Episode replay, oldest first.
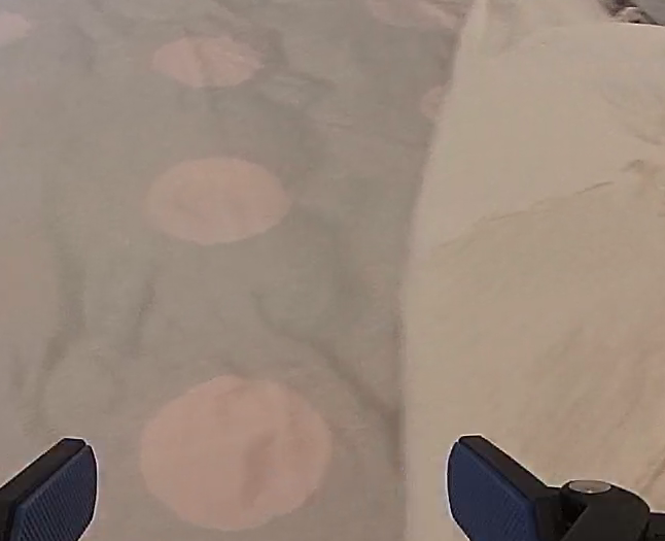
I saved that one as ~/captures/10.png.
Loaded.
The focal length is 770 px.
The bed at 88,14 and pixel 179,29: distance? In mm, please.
84 mm.
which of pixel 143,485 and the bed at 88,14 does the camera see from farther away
The bed at 88,14.
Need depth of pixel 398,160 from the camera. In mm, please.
435 mm.
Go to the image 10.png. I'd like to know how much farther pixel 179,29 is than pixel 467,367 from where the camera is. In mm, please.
225 mm.
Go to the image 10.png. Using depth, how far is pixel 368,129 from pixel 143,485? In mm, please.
262 mm.
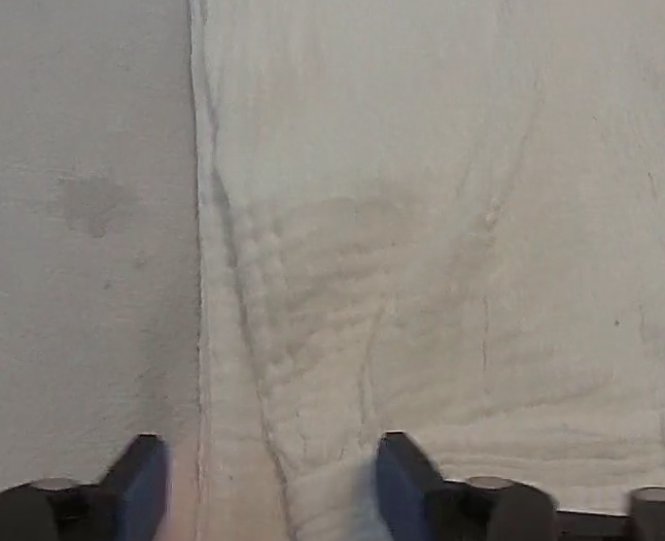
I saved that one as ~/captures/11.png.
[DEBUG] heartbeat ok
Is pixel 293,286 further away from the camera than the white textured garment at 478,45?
No.
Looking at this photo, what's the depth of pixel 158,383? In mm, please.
186 mm.
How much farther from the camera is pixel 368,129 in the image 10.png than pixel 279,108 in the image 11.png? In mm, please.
235 mm.
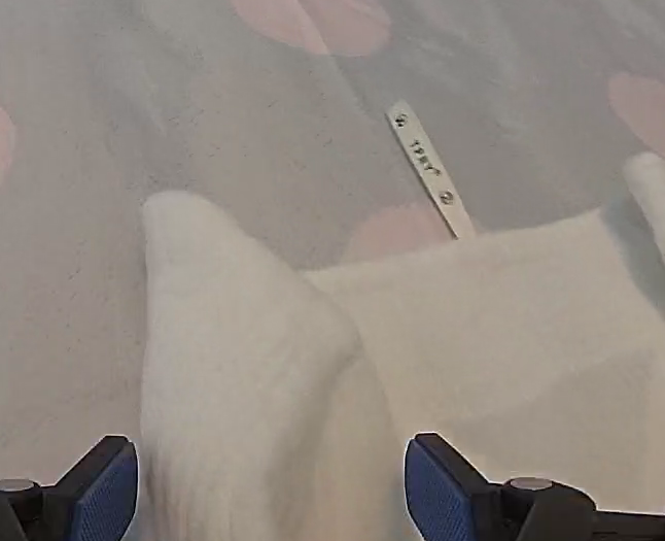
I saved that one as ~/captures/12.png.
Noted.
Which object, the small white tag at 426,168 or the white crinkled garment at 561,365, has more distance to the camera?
The small white tag.
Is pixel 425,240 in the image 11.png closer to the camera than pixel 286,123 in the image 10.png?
Yes.
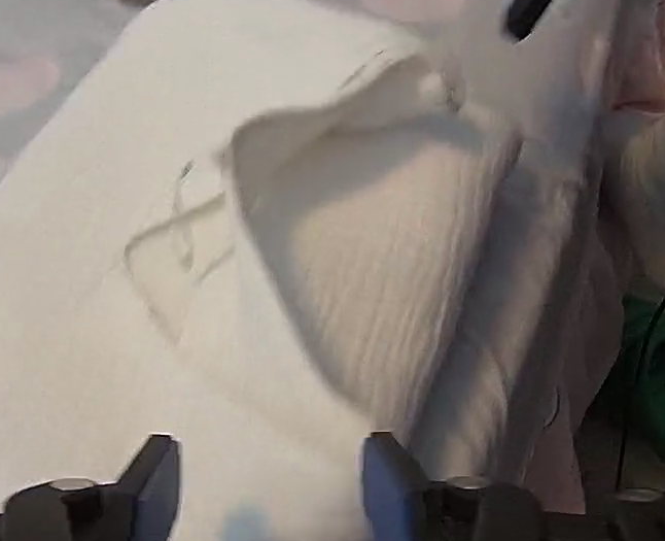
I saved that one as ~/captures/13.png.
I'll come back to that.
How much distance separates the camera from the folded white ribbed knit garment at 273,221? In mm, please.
275 mm.
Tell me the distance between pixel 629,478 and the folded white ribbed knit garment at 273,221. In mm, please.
635 mm.
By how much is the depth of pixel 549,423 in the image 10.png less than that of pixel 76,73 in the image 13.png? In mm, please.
175 mm.
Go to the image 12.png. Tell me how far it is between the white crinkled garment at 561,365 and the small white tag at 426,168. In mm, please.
88 mm.
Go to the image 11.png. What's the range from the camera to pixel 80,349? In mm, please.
183 mm.
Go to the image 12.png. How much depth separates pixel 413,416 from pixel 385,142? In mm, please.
66 mm.
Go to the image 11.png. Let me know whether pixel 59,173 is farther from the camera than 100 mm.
Yes.
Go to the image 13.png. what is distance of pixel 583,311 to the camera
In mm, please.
464 mm.
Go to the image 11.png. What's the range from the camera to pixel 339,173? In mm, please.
217 mm.
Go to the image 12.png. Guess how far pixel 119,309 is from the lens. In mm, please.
217 mm.
